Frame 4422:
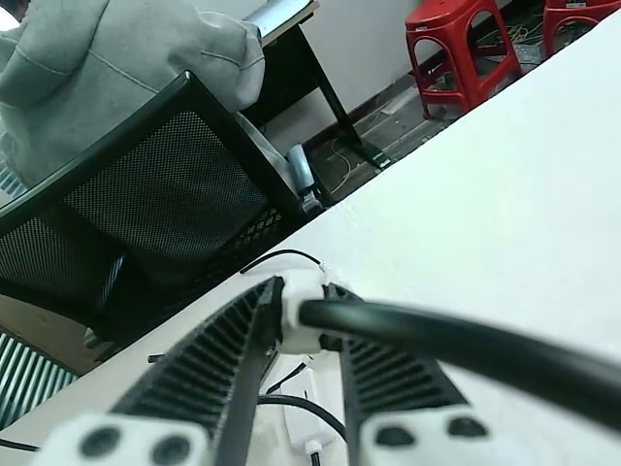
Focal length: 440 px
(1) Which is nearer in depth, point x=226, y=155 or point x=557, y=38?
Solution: point x=226, y=155
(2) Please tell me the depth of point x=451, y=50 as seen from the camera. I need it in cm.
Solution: 170.8 centimeters
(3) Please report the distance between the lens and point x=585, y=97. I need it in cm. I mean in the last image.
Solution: 44.2 centimeters
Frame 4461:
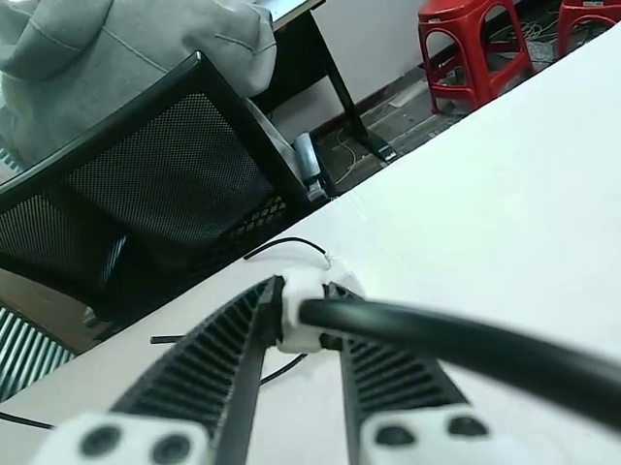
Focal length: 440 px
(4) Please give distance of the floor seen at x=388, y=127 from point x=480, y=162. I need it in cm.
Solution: 177.0 centimeters
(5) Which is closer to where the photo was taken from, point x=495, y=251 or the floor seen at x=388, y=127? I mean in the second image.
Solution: point x=495, y=251
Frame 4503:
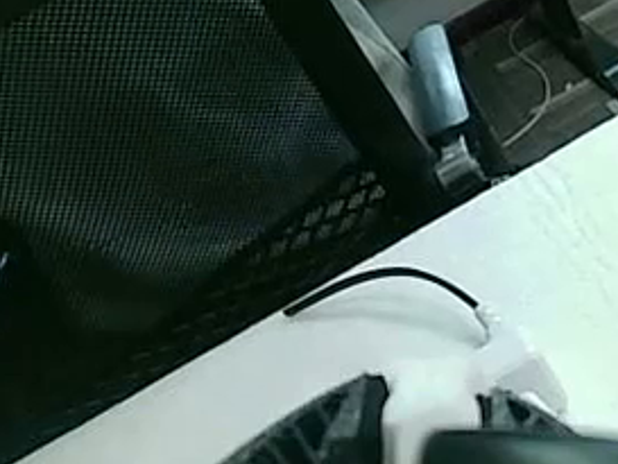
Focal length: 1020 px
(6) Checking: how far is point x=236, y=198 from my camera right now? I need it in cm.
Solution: 82.0 centimeters
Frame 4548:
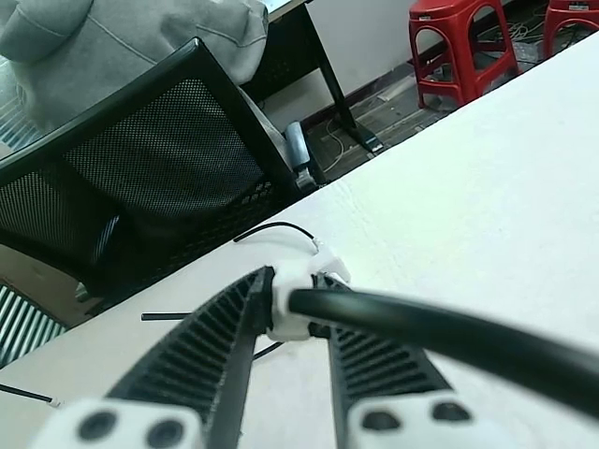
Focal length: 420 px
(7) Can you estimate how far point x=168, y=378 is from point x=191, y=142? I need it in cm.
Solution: 65.7 centimeters
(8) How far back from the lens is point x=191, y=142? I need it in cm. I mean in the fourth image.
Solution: 70.2 centimeters
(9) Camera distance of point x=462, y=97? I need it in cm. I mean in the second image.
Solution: 184.3 centimeters
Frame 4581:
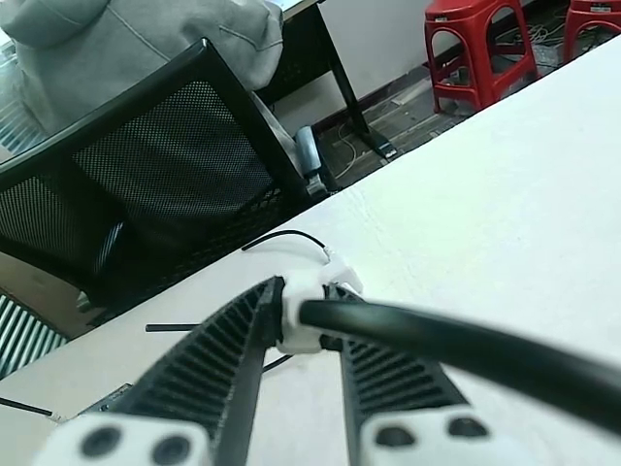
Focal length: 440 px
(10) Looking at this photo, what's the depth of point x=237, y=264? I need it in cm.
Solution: 49.2 centimeters
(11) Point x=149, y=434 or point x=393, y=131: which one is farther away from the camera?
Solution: point x=393, y=131
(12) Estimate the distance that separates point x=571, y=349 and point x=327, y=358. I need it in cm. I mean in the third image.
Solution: 12.5 centimeters
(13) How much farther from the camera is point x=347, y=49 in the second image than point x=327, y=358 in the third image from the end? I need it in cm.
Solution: 173.5 centimeters
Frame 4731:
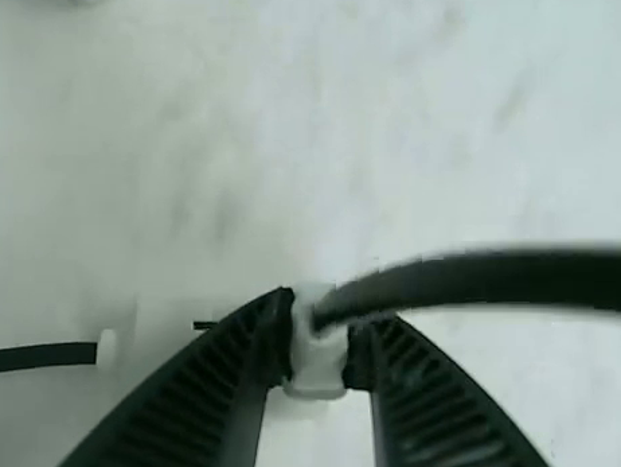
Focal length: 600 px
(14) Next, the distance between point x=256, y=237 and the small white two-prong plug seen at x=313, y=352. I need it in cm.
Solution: 5.3 centimeters
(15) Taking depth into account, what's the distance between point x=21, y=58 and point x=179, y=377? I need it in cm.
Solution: 11.1 centimeters
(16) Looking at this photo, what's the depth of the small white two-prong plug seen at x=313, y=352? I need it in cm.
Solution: 12.0 centimeters
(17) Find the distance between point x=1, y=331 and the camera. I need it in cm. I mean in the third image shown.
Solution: 87.1 centimeters
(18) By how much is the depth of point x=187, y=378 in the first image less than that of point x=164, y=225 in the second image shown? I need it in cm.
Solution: 69.2 centimeters
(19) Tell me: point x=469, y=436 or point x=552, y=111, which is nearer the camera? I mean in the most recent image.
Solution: point x=469, y=436
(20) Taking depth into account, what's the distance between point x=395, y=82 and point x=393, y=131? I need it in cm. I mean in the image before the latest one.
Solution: 42.2 centimeters
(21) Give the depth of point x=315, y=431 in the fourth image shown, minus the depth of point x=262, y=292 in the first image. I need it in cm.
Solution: 16.3 centimeters
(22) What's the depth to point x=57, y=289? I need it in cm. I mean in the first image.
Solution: 76.5 centimeters
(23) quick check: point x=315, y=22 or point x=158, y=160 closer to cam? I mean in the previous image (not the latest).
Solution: point x=158, y=160
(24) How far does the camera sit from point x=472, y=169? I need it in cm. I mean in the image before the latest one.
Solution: 44.2 centimeters
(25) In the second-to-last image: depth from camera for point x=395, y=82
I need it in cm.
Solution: 235.7 centimeters
